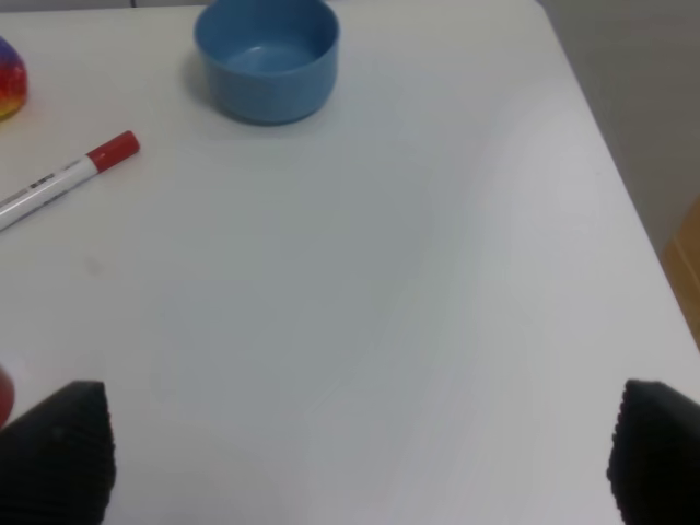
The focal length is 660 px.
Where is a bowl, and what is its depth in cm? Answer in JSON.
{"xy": [266, 54], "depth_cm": 56.7}
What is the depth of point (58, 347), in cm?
40.8
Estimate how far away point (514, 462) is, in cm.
37.1
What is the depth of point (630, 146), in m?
0.93
